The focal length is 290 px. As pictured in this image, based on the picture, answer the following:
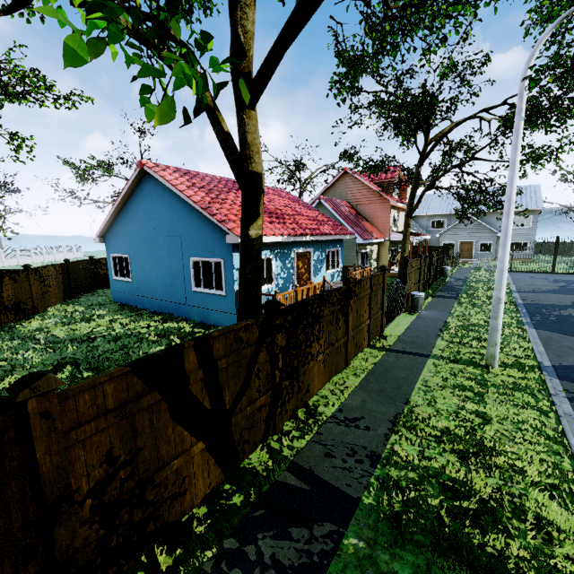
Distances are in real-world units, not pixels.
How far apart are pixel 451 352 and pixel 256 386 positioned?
7.28 meters

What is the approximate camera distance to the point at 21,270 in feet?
43.9

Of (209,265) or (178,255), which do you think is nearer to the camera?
(209,265)

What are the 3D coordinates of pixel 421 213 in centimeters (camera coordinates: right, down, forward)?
(1896, -1027, 4031)

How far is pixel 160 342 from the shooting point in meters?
10.2

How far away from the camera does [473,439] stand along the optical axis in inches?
214

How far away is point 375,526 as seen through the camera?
12.6ft

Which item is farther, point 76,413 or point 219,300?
point 219,300

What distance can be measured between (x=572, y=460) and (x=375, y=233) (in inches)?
793

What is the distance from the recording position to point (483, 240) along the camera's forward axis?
34.8 metres

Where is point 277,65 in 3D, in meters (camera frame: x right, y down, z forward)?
(-0.16, -3.80, 4.92)

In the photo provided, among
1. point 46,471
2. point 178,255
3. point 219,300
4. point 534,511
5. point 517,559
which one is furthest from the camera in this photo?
point 178,255

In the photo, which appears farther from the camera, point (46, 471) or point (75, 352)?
point (75, 352)

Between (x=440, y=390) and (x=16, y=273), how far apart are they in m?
17.5

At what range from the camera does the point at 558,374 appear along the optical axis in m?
8.07

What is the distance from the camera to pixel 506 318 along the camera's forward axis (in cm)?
1305

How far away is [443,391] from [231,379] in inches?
214

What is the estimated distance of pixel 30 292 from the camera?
13.9 meters

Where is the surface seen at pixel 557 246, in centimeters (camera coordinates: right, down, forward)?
(2484, -375, 2636)

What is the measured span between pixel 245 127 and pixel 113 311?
13277 millimetres

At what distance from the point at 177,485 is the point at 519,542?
441 cm

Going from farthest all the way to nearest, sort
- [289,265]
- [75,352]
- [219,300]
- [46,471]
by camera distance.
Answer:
[289,265] > [219,300] > [75,352] > [46,471]

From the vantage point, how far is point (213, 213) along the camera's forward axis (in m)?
10.6
